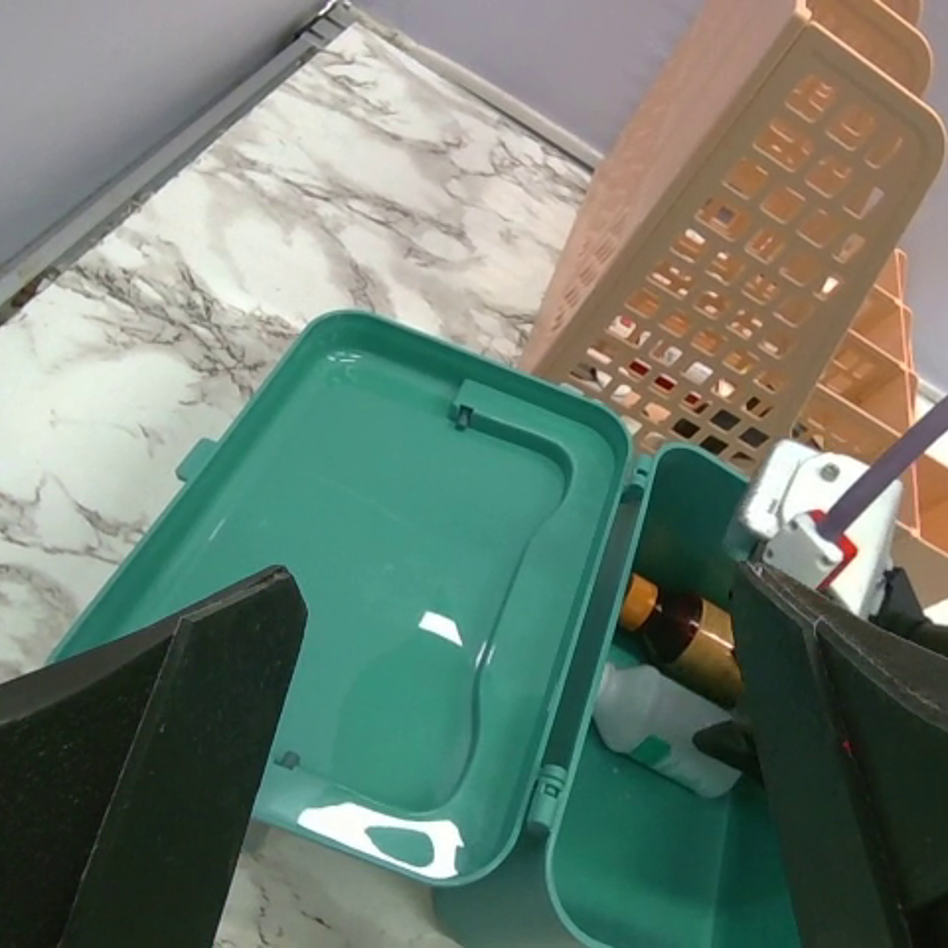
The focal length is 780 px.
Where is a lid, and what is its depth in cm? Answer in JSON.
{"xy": [433, 488], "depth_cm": 33.3}
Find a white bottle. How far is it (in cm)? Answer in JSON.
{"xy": [648, 719], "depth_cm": 37.9}
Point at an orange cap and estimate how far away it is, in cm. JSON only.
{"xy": [644, 593], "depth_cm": 41.4}
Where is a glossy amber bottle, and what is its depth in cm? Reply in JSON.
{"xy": [684, 631], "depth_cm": 41.1}
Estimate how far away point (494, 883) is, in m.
0.256
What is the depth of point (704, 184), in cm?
33.7
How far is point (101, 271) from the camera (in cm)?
40.8
